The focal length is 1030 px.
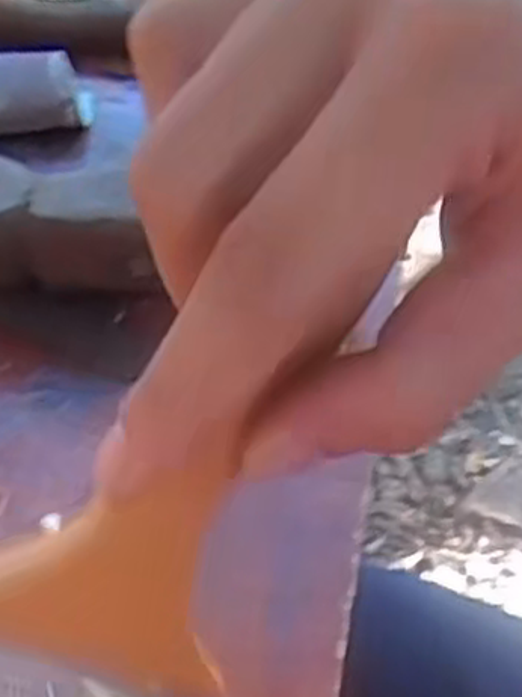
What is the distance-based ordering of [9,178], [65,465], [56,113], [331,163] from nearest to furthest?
[331,163] < [65,465] < [9,178] < [56,113]

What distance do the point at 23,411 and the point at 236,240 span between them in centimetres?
19.8

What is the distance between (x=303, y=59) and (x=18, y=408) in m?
0.21

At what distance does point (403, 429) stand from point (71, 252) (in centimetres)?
20.8

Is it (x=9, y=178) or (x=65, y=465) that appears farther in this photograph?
(x=9, y=178)

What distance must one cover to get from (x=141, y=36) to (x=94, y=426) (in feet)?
0.53

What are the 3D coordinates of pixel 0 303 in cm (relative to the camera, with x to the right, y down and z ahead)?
(-9.2, -1.6, 36.7)

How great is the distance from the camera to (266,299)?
15.9cm

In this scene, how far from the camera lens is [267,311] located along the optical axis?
160 mm

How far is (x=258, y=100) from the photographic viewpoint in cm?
16.2

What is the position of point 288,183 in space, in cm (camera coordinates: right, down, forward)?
(0.4, -2.5, 15.8)

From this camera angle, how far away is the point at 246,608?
28.9cm

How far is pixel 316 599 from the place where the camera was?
0.29 m

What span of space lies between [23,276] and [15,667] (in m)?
0.20

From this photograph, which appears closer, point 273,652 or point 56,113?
point 273,652

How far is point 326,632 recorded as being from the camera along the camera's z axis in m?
0.29

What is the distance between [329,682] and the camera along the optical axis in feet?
0.92

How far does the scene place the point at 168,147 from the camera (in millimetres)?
169

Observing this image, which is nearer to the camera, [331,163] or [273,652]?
[331,163]

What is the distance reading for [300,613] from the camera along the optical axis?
0.29 metres

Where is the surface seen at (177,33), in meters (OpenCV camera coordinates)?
(-0.016, -0.061, 0.201)

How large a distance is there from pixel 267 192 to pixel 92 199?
0.699 feet

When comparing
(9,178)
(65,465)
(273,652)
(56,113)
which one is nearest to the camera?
(273,652)
